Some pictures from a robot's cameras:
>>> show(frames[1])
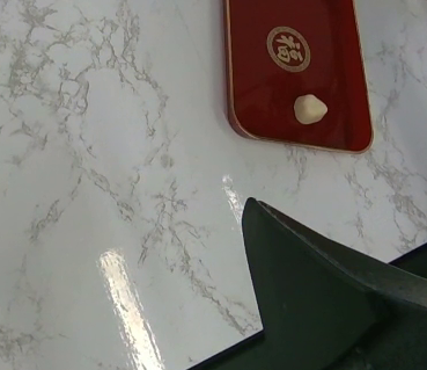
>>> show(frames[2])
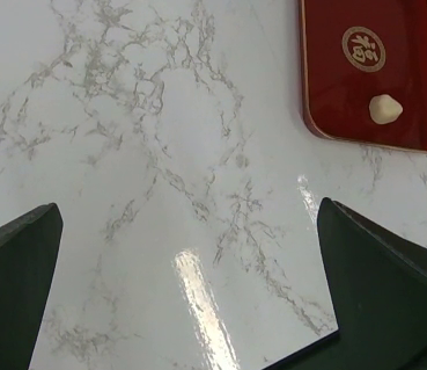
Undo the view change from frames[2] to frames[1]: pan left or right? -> left
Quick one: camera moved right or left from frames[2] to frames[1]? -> right
